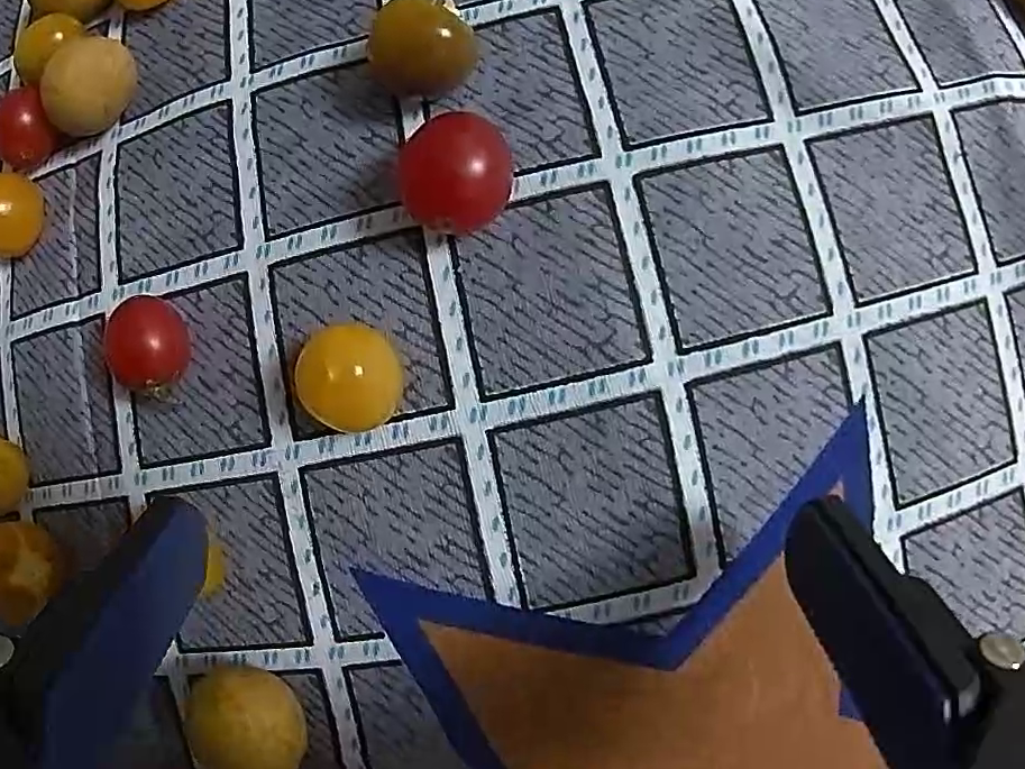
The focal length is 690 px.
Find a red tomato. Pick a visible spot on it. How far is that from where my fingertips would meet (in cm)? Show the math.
Where the fingertips would meet: pixel (499, 496), depth ≈ 12.9 cm
Red tomato: pixel (455, 171), depth ≈ 12.4 cm
Forward = object depth − fingertip depth = 12.4 − 12.9 = -0.5 cm
Right of the fingertips ≈ -0.8 cm
Down from the fingertips ≈ -6.1 cm
Distance = √(forward² + right² + down²) = √((-0.5)² + (-0.8)² + (-6.1)²) = 6.2 cm
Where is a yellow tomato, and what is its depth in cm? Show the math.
Pixel: (348, 378)
Edges: (291, 377), (405, 377)
Size in the image = 405 − 291 = 114 px
Real size ≈ 2.2 cm
Depth = focal length × real size ÷ size in the image = 690 × 2.2 ÷ 114 = 13.3 cm
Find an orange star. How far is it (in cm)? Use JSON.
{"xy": [657, 754], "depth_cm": 11.7}
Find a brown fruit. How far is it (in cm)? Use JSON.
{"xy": [244, 729], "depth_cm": 10.7}
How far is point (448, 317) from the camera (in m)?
0.14
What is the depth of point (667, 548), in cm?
12.5
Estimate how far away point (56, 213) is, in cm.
15.2
